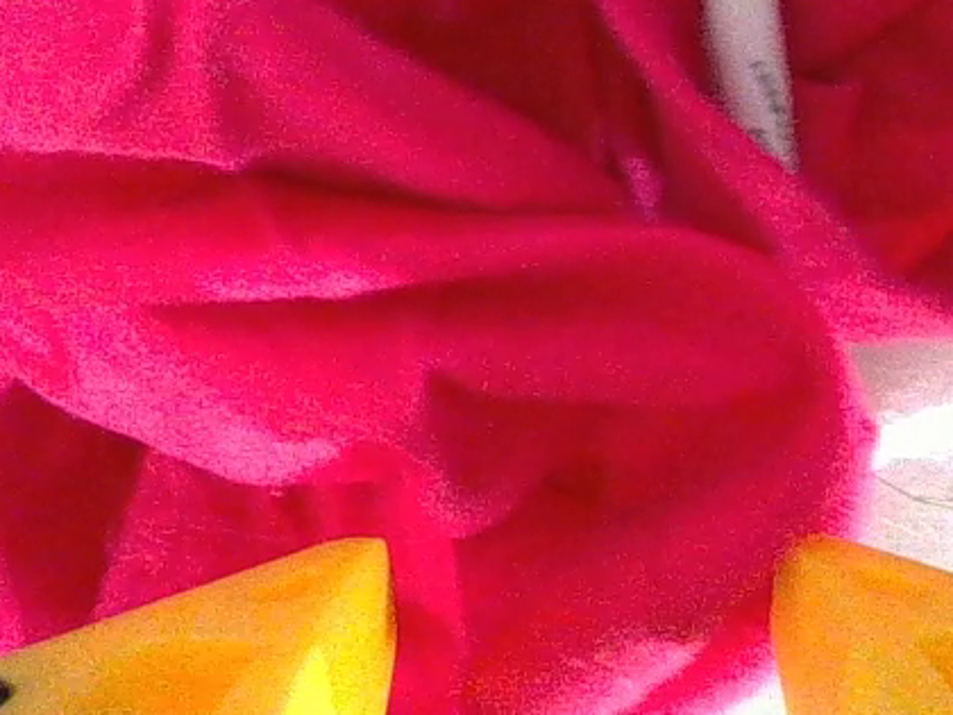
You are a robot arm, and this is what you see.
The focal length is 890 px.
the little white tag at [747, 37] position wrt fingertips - Right 17 millimetres, up 51 millimetres, forward 26 millimetres.
